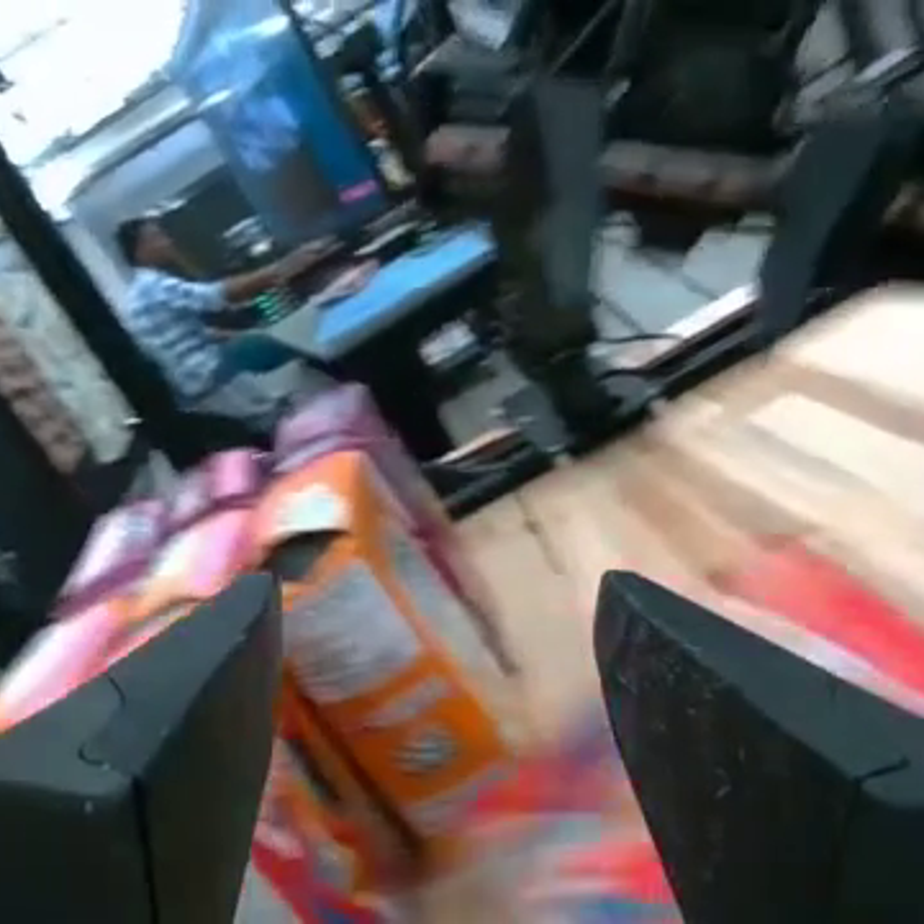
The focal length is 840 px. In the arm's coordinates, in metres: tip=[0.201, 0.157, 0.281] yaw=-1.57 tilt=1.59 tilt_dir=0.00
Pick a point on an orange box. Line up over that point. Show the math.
Orange box: pixel (391, 668)
Where the gripper would land: below the picture
Error right in the picture: about -0.044 m
Error up in the picture: about 0.103 m
Picture right, in the arm's axes = (cos(yaw), sin(yaw)) = (cos(-1.57), sin(-1.57)) = (0.001, -1.000)
Picture up, in the arm's axes = (-sin(yaw), cos(yaw)) = (1.000, 0.001)
Move = error right * picture right + error up * picture up = -0.044 * (0.001, -1.000) + 0.103 * (1.000, 0.001) = (0.103, 0.044) m
Target = tip + move = (0.201, 0.157) + (0.103, 0.044) = (0.304, 0.201) m
Length of the move = sqrt(0.103^2 + 0.044^2) = 0.112 m
Lined up before the move (within 0.02 m)? 0.112 >= 0.02, so no
